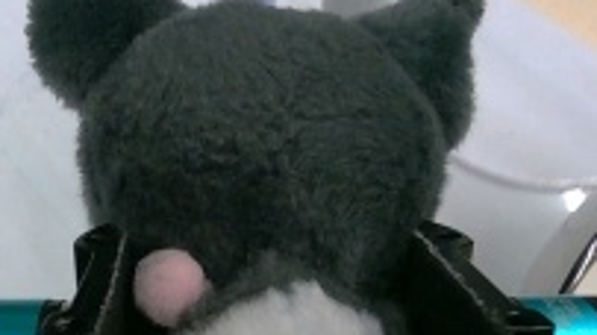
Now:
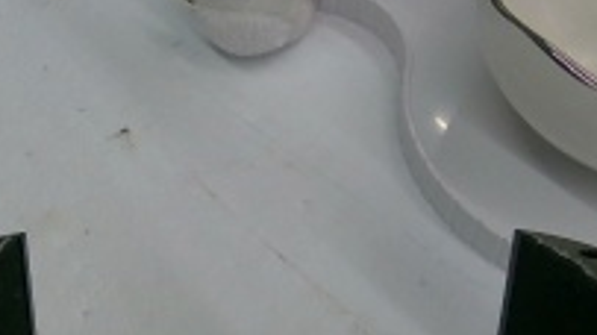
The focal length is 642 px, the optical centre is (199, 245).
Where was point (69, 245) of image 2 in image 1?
out of view
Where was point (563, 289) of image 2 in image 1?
on the gripper
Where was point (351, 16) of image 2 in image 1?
hidden
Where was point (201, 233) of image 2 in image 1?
out of view
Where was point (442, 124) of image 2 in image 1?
out of view
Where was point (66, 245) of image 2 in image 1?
out of view
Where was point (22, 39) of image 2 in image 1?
out of view
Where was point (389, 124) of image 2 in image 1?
out of view
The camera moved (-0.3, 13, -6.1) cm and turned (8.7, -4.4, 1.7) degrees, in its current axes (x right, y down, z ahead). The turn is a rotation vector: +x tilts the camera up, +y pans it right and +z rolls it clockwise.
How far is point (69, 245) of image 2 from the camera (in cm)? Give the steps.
Same point in image 1: out of view, so can't triangulate
Estimated depth: about 24.9 cm
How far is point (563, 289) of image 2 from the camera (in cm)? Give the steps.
Same point in image 1: it moves with the camera, so can't triangulate
Estimated depth: about 9.0 cm
